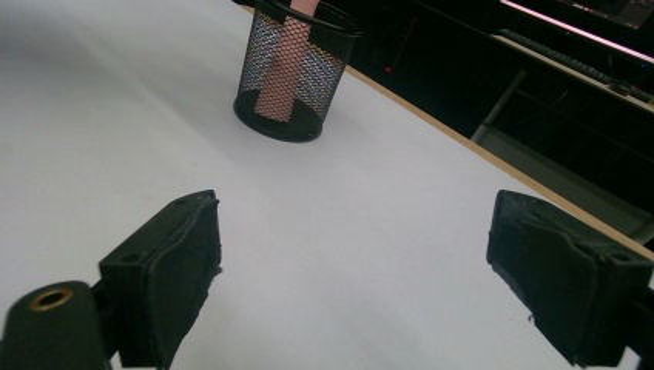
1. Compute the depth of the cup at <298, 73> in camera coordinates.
About 25.2 cm from the camera.
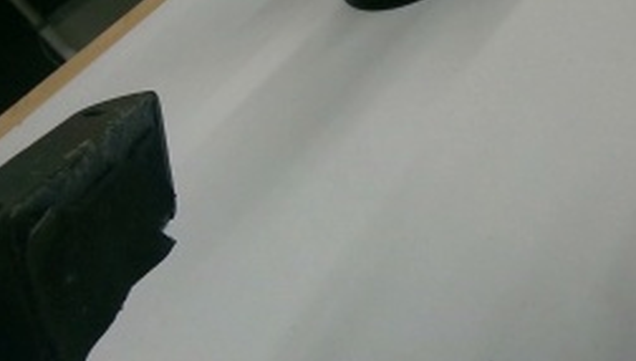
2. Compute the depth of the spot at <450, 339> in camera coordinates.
About 15.9 cm from the camera.
